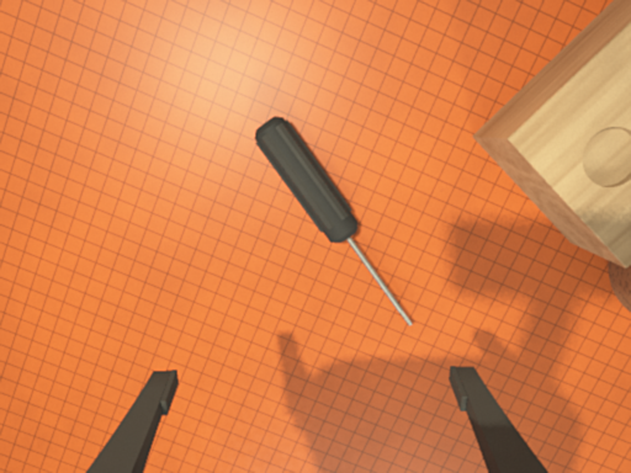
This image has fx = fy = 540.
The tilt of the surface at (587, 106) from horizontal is 0°.
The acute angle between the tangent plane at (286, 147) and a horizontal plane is 9°.
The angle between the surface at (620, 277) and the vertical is 6°.
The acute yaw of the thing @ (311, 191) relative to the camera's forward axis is 37°.
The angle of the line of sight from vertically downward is 12°.
